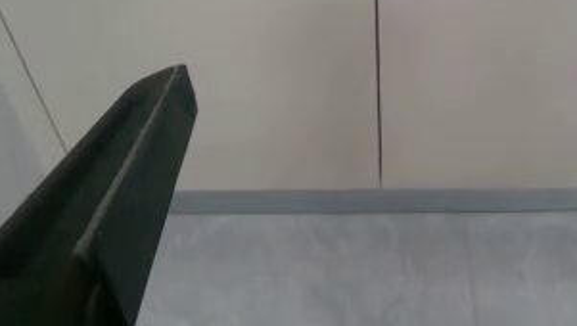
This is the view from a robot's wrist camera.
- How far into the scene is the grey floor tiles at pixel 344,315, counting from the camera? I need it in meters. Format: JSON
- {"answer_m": 0.878}
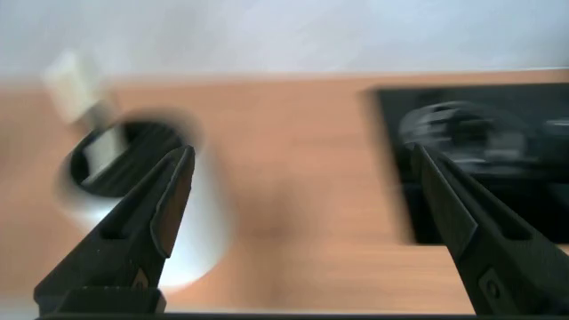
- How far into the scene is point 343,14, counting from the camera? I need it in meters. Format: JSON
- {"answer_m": 0.643}
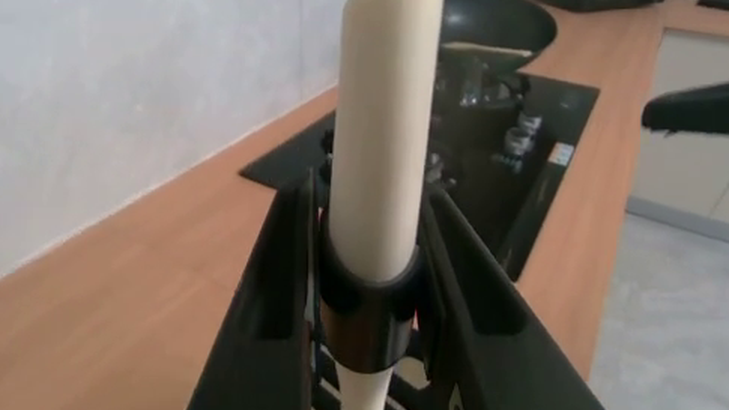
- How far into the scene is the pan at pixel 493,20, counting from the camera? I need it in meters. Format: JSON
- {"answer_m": 1.046}
